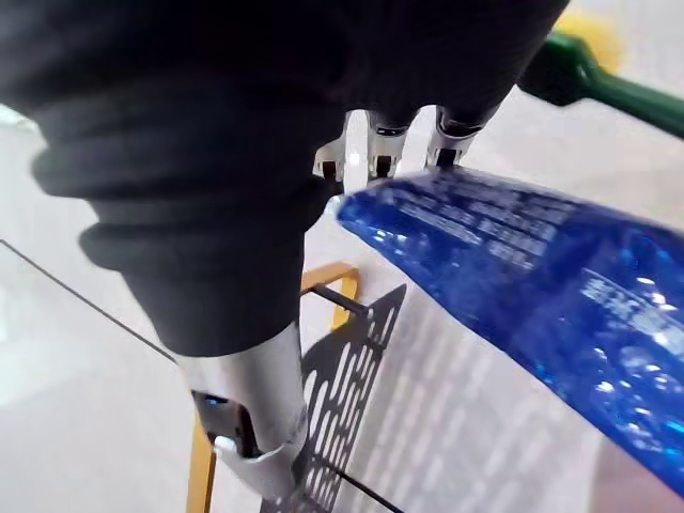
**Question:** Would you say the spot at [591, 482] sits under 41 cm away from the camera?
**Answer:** Yes.

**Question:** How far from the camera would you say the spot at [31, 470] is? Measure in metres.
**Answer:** Around 0.558 m.

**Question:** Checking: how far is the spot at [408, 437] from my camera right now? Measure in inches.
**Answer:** Around 8.8 in.

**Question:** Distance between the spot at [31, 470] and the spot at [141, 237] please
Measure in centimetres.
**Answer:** Around 80.2 cm.

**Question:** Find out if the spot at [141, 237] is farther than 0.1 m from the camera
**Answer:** No.

